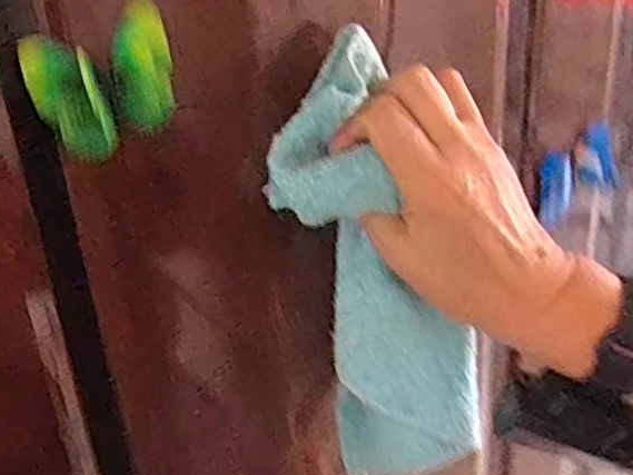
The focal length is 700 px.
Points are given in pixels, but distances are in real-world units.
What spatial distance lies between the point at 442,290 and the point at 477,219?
0.126 feet

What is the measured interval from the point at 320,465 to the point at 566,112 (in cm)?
28.0

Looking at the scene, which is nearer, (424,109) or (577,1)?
(424,109)

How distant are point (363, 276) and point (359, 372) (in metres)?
0.054

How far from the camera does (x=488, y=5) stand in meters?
0.408

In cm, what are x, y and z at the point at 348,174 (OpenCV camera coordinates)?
(1.5, -2.9, 32.6)

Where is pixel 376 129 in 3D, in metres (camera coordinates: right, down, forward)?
(0.027, -0.049, 0.319)

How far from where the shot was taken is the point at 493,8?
16.08 inches

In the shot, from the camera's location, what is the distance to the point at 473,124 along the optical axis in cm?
33.9

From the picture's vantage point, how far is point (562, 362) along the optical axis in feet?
1.080

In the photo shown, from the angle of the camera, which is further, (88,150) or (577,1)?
(577,1)

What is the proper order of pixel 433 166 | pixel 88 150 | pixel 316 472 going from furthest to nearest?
pixel 316 472
pixel 433 166
pixel 88 150

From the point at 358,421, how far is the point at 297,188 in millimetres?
154

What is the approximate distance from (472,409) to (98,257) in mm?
206

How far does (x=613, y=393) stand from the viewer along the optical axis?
32.7 centimetres

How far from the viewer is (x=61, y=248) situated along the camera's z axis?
0.298m

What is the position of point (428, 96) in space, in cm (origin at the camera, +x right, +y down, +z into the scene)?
(5.2, -6.5, 32.5)

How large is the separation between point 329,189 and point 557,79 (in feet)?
0.726

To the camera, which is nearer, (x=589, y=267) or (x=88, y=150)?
(x=88, y=150)

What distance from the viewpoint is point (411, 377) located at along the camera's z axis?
362 millimetres

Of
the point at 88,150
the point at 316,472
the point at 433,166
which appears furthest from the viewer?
the point at 316,472

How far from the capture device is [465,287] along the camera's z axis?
1.068 ft

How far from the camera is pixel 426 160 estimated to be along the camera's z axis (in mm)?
315
